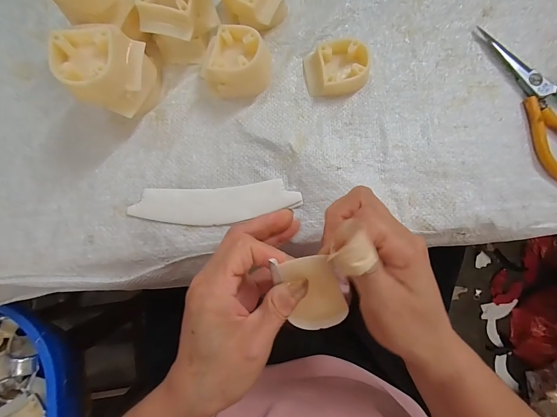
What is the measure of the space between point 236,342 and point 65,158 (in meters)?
0.249

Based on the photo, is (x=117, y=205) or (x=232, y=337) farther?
(x=117, y=205)

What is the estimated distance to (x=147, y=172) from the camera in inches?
10.96

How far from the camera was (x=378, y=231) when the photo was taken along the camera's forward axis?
167 millimetres

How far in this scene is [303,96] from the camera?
28.8 cm

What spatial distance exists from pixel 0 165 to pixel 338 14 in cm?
37.1

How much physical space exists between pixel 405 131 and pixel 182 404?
28.4cm

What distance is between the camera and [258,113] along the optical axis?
11.24 inches

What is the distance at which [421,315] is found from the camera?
16.2cm

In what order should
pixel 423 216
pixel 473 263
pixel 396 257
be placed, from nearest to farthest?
1. pixel 396 257
2. pixel 423 216
3. pixel 473 263

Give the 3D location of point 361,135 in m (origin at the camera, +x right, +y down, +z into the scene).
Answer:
(0.082, -0.072, 0.282)

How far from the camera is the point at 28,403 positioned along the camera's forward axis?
0.377 metres

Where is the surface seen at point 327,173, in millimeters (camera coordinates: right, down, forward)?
(46, -33, 271)

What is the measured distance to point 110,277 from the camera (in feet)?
0.907

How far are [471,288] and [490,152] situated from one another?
0.854 meters

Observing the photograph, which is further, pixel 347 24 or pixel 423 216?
pixel 347 24

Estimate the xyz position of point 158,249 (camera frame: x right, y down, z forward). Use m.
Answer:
(-0.111, 0.037, 0.269)

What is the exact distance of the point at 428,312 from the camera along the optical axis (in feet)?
0.544

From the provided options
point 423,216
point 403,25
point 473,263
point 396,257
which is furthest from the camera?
point 473,263

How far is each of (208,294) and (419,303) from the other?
0.118 meters

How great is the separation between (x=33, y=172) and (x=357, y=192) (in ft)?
0.995

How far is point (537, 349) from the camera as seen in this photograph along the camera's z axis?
85.8 cm

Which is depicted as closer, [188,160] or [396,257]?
[396,257]
